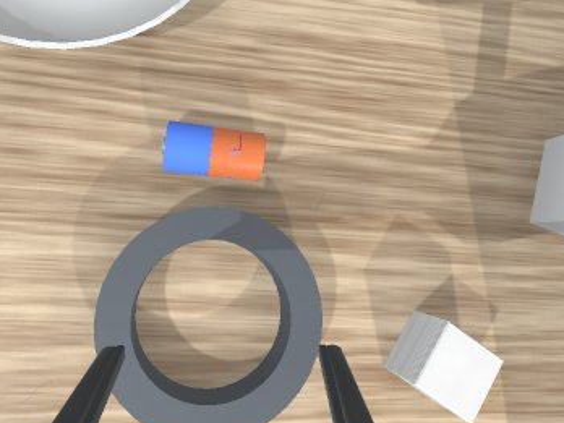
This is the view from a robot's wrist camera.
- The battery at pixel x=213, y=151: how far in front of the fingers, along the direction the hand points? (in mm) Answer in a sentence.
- Looking down the gripper's axis, the fingertips are behind the battery at pixel x=213, y=151 by 89 millimeters.
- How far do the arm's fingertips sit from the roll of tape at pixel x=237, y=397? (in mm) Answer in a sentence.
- The distance separating the roll of tape at pixel x=237, y=397 from the fingertips is 76 millimeters.
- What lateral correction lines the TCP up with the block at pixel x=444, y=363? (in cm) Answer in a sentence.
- The left/right displacement of the block at pixel x=444, y=363 relative to the tool tip is 10.3 centimeters right.
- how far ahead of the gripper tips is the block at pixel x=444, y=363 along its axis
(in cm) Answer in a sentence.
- The remaining forward travel before the fingers are even with the block at pixel x=444, y=363 is 5.3 centimeters.
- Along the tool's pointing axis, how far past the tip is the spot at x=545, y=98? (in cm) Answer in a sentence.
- Projected onto the approach axis, the distance from the fingertips to the spot at x=545, y=98 comes to 16.1 centimeters.
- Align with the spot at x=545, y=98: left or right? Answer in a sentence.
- Relative to the gripper, the spot at x=545, y=98 is on the right.
